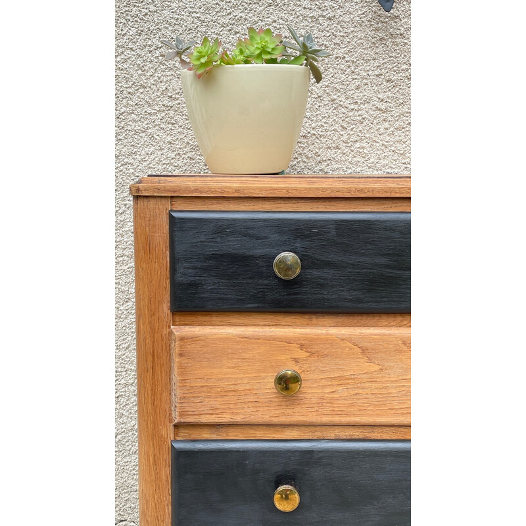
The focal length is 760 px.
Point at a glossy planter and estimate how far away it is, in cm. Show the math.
Pixel: (246, 115)
Edges: (192, 125), (306, 104)
Apparent span = sqrt((306 - 192)**2 + (125 - 104)**2) = 116 px
Physical span ~ 15.2 cm
Depth = focal length * physical span / apparent span = 760 * 15.2 / 116 = 99.6 cm
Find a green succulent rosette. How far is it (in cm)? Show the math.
Pixel: (263, 46)
Edges: (244, 40), (283, 51)
Apparent span = sqrt((283 - 244)**2 + (51 - 40)**2) = 41 px
Physical span ~ 5.2 cm
Depth = focal length * physical span / apparent span = 760 * 5.2 / 41 = 96.4 cm
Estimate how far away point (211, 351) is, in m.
0.93
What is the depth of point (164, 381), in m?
0.94
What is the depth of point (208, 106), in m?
0.99
